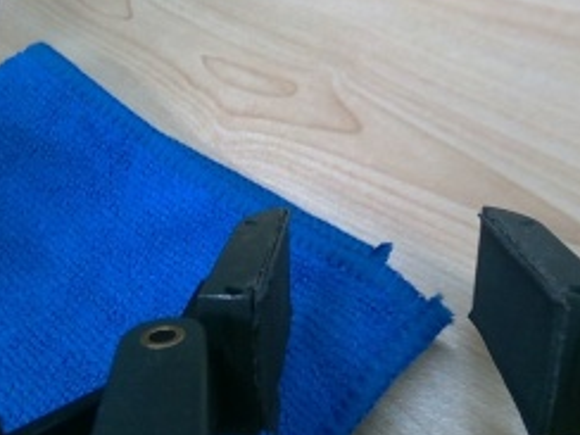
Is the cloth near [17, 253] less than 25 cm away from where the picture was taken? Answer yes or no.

Yes

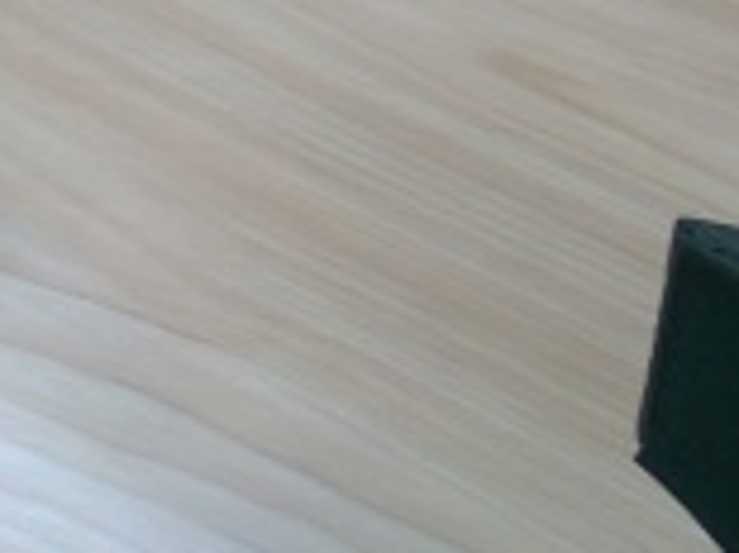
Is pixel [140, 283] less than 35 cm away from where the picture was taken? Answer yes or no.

Yes

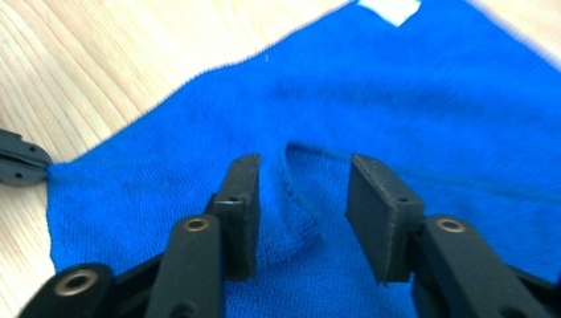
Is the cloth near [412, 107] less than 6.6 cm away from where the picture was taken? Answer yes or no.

No

